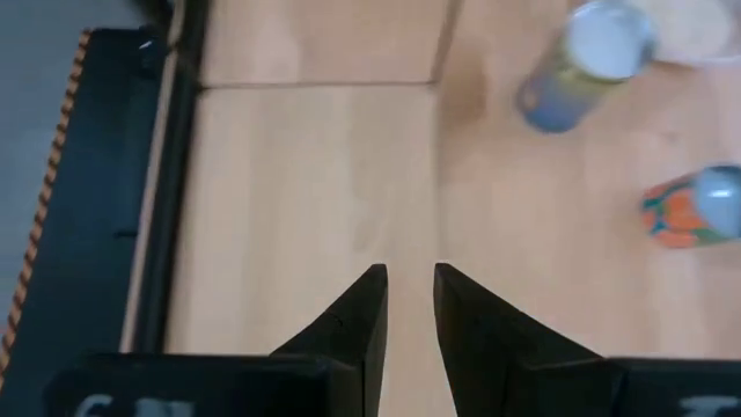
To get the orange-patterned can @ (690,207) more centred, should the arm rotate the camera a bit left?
No.
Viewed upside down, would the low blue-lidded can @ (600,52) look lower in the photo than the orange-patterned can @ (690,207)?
Yes.
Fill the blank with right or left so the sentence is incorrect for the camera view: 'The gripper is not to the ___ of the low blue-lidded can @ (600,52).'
Left.
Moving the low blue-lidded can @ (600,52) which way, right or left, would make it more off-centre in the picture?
Right.
